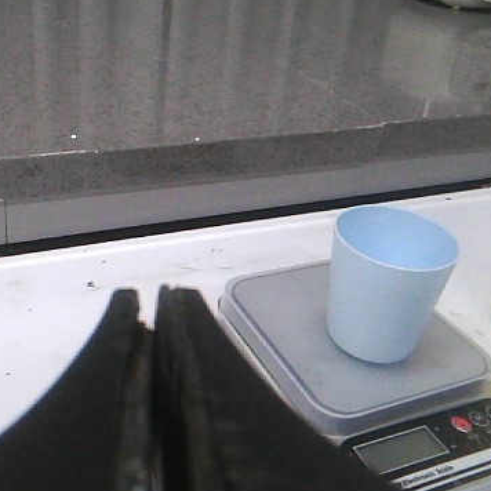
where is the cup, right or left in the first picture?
right

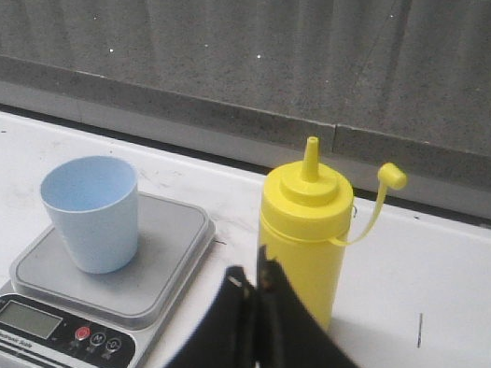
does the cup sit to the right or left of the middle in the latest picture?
left

